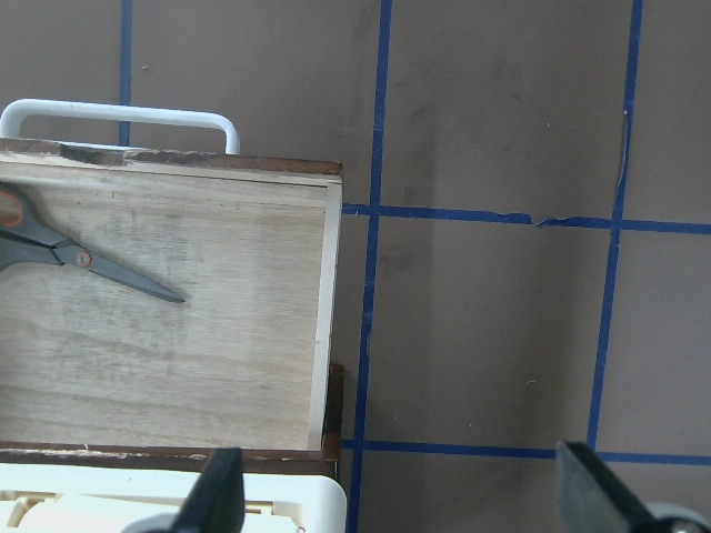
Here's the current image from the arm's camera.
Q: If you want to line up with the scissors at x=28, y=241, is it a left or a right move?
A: left
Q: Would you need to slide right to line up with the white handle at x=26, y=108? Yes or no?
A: No
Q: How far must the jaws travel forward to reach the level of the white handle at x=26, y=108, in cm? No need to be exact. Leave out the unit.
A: 21
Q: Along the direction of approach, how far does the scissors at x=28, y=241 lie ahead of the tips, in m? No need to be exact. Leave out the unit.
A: 0.23
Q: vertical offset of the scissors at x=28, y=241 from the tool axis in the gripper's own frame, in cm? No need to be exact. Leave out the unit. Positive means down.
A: -5
